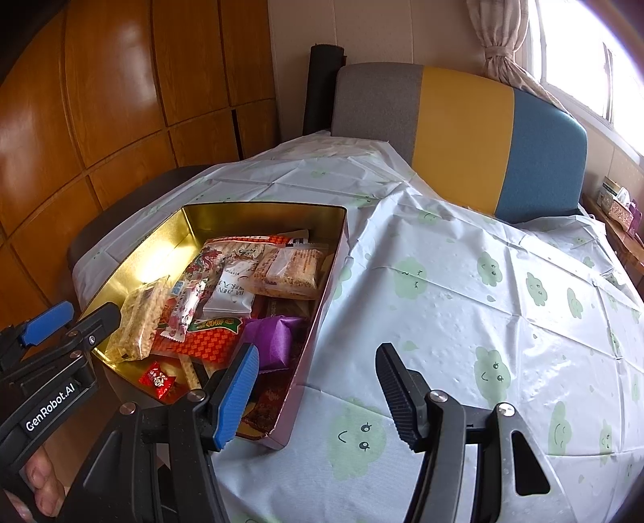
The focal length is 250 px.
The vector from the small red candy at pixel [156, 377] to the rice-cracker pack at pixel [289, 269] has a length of 6.5 in.
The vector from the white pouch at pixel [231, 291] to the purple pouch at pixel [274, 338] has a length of 3.2 in.
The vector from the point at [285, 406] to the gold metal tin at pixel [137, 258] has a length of 11.6 in.
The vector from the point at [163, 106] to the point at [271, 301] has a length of 39.7 in.
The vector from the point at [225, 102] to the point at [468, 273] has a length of 49.0 in.
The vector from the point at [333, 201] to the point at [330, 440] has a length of 14.4 in.
